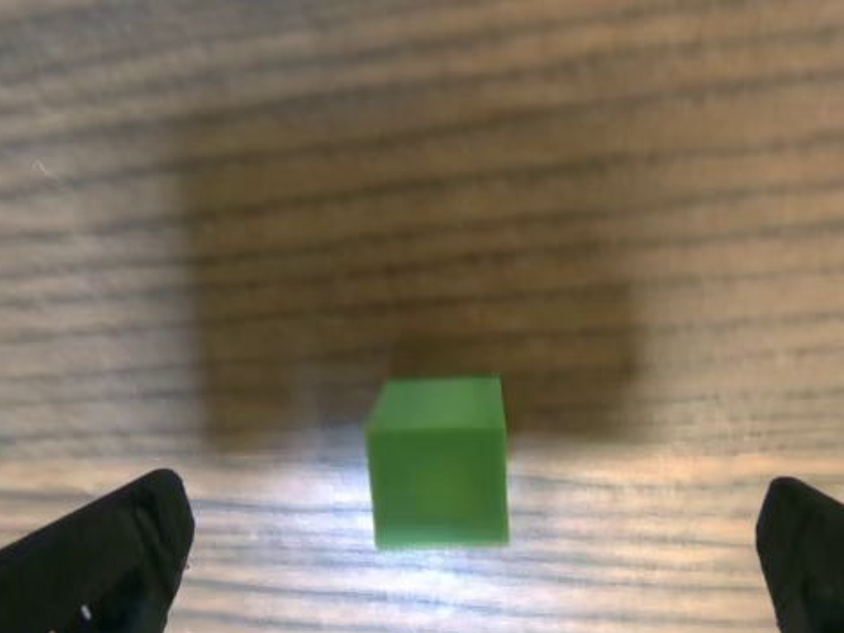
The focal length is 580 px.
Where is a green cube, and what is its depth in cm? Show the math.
Pixel: (439, 462)
Edge pixels: (368, 466), (506, 459)
Apparent size = √((506 − 368)² + (466 − 459)²) = 138 px
Actual size ≈ 2.3 cm
Depth = focal length × actual size ÷ apparent size = 580 × 2.3 ÷ 138 = 9.7 cm
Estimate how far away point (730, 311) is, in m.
0.123
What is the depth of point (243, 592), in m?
0.144
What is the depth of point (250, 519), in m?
0.139
